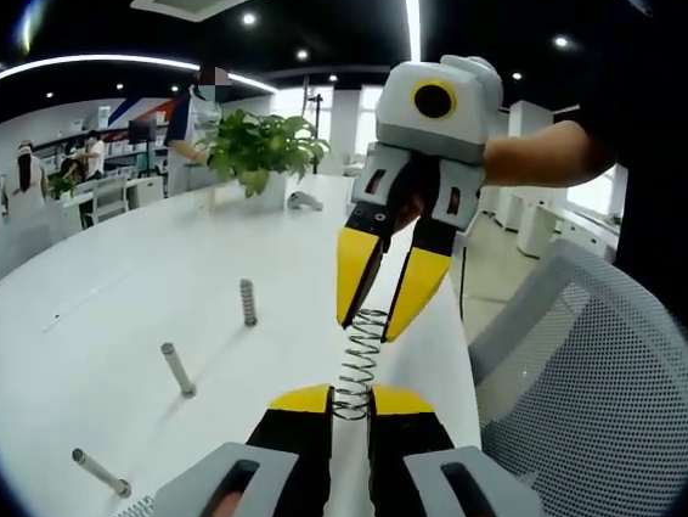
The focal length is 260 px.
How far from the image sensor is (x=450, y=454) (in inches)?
1.97

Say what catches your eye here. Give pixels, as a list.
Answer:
- loose spring (131, 516)

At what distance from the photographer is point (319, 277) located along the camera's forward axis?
1.312 ft

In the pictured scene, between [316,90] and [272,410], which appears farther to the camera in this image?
[316,90]

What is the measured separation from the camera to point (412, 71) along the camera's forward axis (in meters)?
0.121

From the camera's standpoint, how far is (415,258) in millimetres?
120

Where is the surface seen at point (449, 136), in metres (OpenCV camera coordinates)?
(0.066, -0.079, 0.143)

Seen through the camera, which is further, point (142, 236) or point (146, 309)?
point (142, 236)

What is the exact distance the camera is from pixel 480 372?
246mm

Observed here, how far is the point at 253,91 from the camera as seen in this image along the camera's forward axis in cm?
462.1

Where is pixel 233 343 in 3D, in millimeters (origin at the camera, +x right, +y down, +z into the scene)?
(-119, 90, 249)

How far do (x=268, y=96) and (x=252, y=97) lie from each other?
0.398 m

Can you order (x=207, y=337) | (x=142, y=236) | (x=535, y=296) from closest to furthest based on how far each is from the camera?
1. (x=535, y=296)
2. (x=207, y=337)
3. (x=142, y=236)

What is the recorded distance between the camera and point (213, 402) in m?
0.177

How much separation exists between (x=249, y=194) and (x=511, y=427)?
30.16 inches

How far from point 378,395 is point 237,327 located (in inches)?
9.01

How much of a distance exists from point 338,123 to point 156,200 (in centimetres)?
383.5

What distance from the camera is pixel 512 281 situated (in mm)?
2310
